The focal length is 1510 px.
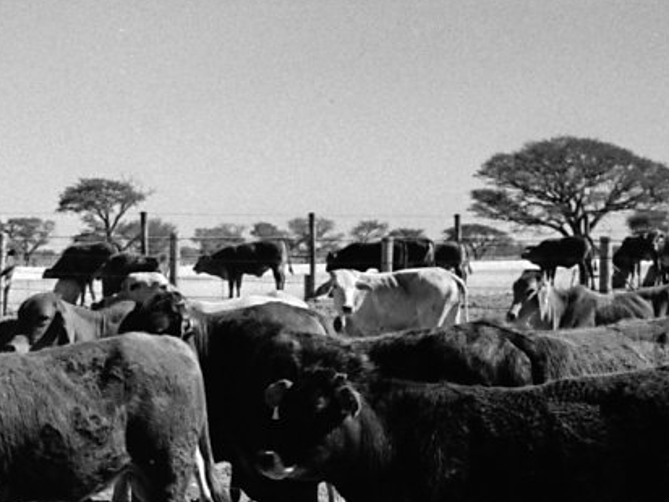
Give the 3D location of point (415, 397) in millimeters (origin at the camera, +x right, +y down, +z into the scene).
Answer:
(383, 702, 7298)

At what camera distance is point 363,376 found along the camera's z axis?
7419 mm

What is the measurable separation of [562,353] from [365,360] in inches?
82.2

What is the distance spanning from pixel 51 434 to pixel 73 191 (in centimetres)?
5301

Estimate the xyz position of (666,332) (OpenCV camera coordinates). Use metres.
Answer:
(2.36, 0.59, 11.16)

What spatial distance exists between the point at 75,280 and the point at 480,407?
17266mm

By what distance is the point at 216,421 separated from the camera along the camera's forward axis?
30.5ft

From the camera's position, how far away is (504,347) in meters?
9.46

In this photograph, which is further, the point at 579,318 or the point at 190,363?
the point at 579,318

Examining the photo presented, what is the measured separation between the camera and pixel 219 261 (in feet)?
106

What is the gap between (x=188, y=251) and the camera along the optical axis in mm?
48819

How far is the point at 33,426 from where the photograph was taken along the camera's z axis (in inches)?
298

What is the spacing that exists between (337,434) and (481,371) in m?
2.36

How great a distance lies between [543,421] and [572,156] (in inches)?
2267

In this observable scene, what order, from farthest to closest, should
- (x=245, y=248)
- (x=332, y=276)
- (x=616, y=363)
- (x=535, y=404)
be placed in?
(x=245, y=248), (x=332, y=276), (x=616, y=363), (x=535, y=404)

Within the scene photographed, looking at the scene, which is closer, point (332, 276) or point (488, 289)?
point (332, 276)

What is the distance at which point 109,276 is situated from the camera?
20.0 metres

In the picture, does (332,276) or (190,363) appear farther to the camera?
(332,276)

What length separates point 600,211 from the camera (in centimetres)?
6430

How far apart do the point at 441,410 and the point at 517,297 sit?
1027 centimetres

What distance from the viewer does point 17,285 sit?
32.2 m

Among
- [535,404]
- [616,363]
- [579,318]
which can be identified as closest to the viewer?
[535,404]

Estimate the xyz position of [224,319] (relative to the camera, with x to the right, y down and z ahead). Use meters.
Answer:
(-0.70, 0.44, 9.61)
